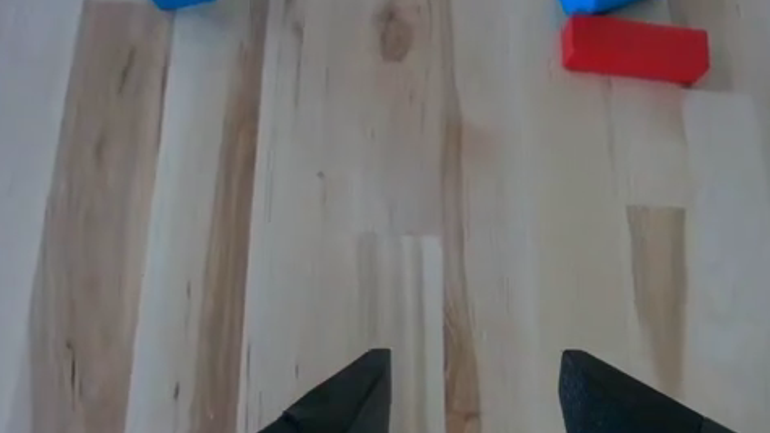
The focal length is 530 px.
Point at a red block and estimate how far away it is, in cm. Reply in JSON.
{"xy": [615, 46], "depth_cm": 27.3}
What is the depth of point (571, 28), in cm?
27.2
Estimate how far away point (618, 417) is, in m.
0.08
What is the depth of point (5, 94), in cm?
24.0
